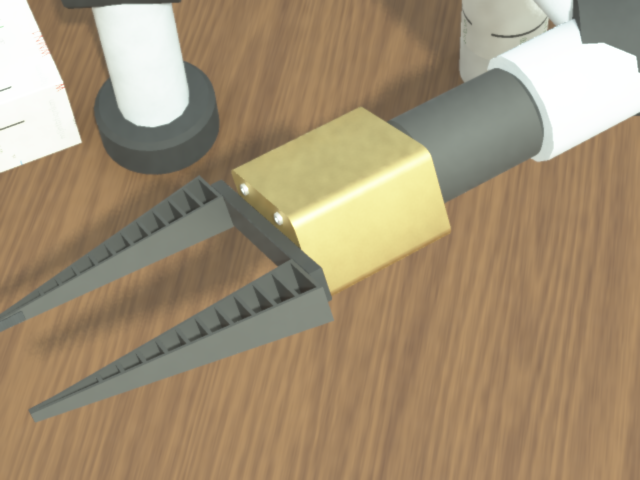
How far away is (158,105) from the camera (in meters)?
0.934

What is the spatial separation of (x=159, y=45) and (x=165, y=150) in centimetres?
8.3

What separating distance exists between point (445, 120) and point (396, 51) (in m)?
0.467

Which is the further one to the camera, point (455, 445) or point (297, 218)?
point (455, 445)

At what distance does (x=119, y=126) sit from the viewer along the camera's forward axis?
0.952 m

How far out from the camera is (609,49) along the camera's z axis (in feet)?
1.905

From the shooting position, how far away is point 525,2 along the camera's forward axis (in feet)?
2.997

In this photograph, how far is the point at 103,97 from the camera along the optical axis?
96.8 centimetres

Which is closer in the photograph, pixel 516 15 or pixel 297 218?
pixel 297 218

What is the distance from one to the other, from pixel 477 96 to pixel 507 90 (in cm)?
1.3

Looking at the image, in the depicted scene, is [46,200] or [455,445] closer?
[455,445]

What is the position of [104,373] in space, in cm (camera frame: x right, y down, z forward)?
(-7.9, 4.9, 50.9)

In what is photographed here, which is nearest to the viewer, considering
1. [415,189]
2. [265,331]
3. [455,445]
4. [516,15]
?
[265,331]

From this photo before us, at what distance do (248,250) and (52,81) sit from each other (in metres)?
0.175

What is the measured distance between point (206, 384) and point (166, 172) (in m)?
0.169

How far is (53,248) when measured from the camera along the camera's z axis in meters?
0.940

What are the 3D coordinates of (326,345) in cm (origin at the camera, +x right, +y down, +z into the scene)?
(0.4, 6.8, 88.6)

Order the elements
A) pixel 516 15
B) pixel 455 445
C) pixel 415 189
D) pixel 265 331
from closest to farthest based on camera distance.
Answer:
pixel 265 331 < pixel 415 189 < pixel 455 445 < pixel 516 15

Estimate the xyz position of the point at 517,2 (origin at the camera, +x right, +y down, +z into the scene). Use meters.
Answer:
(0.130, -0.156, 0.912)

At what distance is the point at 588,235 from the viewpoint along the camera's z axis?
0.923 metres

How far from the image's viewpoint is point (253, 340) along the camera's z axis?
0.510 meters

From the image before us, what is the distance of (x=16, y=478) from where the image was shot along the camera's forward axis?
0.844 m

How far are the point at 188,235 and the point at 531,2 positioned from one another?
41.4 centimetres
